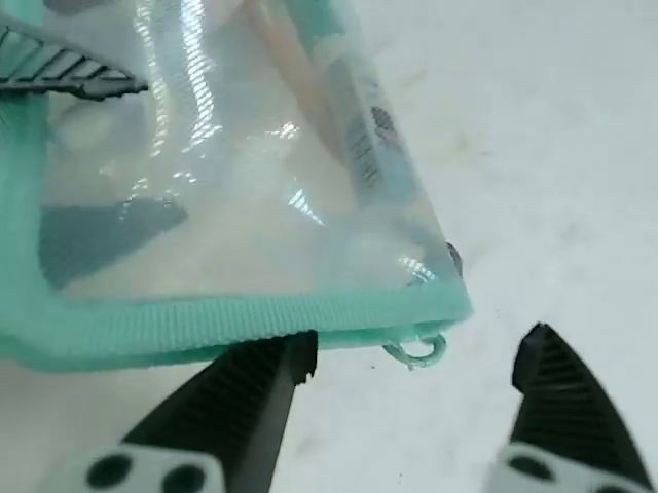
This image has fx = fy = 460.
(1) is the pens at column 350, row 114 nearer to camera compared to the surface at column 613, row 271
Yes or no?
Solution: Yes.
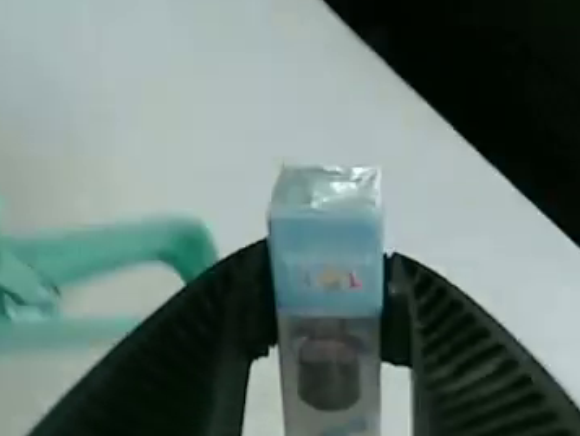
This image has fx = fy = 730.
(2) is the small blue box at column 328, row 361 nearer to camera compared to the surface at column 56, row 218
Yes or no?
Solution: Yes.
